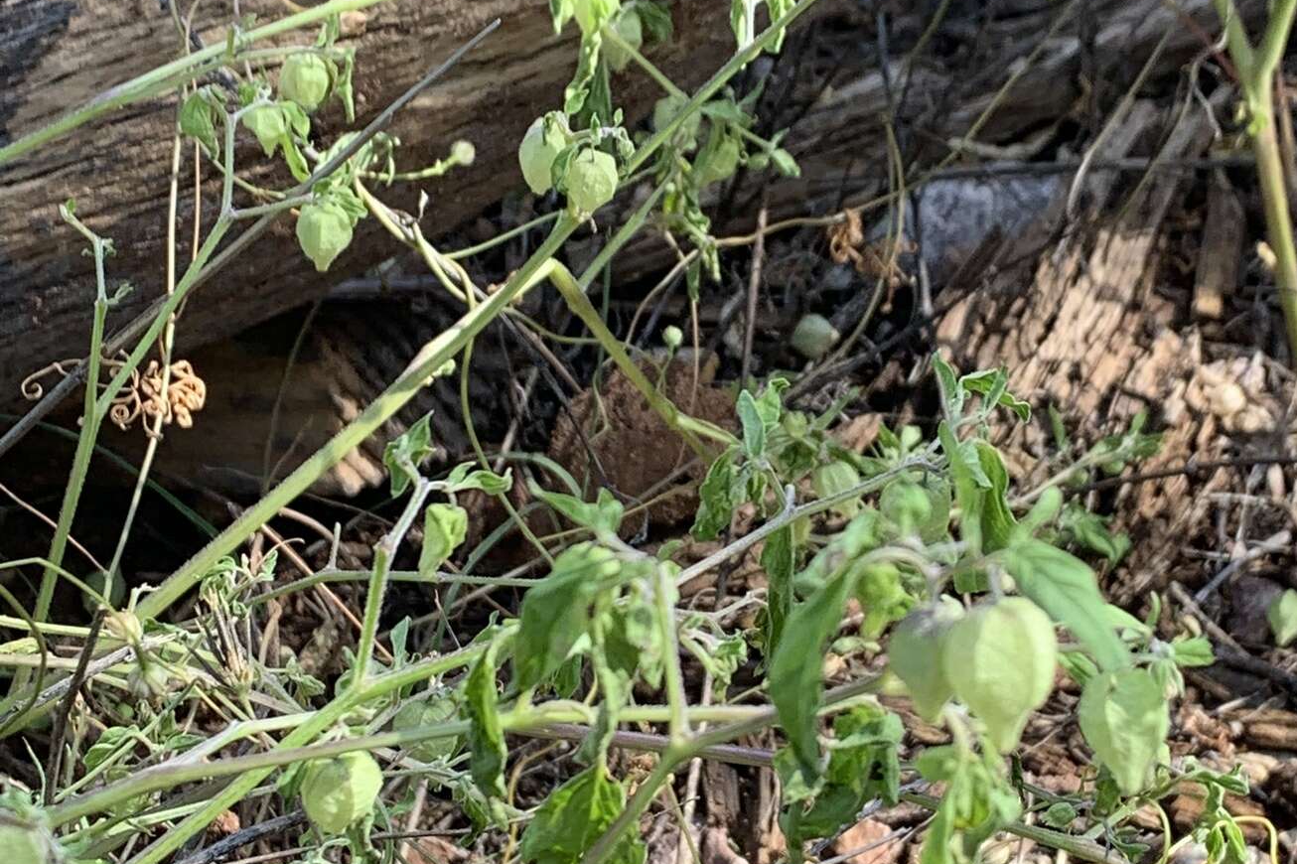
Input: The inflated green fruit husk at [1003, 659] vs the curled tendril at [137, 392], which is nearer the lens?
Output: the inflated green fruit husk
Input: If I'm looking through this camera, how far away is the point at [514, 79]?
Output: around 69 centimetres
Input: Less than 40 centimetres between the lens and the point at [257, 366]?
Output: no
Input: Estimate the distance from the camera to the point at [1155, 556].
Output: around 76 centimetres
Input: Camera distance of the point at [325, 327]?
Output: around 77 centimetres
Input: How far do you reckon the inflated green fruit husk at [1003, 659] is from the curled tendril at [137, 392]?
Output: around 28 centimetres
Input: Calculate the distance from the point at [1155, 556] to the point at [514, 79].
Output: around 23 centimetres
